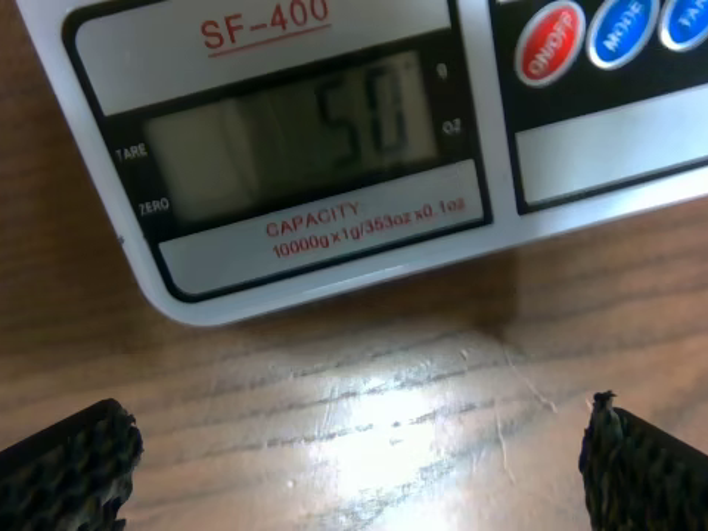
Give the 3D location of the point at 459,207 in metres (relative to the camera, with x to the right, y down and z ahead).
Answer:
(0.022, -0.012, 0.098)

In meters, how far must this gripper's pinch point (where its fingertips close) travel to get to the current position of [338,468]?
0.039

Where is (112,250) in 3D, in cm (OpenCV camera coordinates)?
(-5.6, -0.4, 11.2)

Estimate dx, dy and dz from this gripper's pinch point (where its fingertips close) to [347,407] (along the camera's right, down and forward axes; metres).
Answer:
(-0.003, 0.003, 0.029)

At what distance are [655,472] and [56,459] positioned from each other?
0.315ft

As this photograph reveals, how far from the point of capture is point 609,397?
0.417 feet

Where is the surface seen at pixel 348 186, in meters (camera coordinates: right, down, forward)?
(-0.001, -0.016, 0.095)

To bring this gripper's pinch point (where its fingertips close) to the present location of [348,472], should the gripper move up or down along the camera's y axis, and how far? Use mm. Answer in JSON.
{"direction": "down", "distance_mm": 22}

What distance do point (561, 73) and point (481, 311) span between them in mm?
58

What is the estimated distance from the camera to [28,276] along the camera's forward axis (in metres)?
0.113

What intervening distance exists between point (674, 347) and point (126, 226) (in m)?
0.137

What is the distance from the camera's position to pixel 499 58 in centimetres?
9.0

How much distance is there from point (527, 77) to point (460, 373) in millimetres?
73

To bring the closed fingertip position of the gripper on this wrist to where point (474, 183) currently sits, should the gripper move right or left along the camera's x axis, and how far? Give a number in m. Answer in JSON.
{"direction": "right", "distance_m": 0.023}

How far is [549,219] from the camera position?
101 mm

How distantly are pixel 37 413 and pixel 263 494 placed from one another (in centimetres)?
6.0

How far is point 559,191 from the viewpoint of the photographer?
3.90 inches

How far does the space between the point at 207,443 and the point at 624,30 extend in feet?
0.435

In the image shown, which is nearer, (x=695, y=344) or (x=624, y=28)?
(x=624, y=28)

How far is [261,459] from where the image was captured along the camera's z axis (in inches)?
4.97

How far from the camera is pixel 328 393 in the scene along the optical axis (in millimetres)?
123

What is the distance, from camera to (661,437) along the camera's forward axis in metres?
0.078

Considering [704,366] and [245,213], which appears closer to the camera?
[245,213]

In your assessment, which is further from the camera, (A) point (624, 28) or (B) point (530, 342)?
(B) point (530, 342)

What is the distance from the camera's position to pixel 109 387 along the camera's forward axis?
0.120 meters
